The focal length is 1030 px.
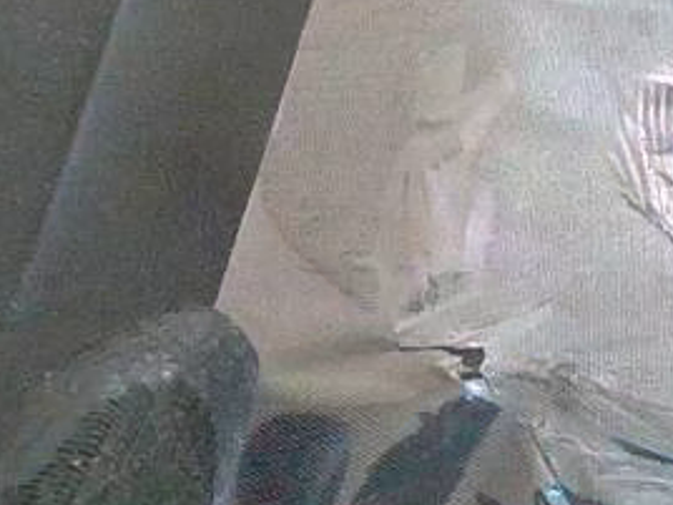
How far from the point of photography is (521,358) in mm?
115

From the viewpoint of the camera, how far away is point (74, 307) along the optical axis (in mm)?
140

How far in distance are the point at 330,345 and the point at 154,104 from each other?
2.29 inches

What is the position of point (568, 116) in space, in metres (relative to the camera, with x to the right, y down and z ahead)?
(0.033, -0.019, 0.141)

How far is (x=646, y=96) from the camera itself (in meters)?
0.145

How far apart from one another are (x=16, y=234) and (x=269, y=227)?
37 millimetres

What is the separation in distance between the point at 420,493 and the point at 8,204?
7.8cm

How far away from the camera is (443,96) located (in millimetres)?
145

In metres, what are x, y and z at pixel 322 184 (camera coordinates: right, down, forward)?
(-0.002, -0.009, 0.139)

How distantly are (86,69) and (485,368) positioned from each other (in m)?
0.088

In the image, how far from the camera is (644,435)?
4.35 inches

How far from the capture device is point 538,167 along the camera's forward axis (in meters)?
0.135

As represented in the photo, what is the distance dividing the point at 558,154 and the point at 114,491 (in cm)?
8.3

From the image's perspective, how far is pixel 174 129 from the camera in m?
0.157

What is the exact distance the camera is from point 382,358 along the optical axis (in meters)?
0.117

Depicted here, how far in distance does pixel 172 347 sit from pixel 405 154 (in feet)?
0.191

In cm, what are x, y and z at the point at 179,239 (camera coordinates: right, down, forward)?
(-2.1, -0.2, 14.3)

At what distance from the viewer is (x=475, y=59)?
0.493 ft
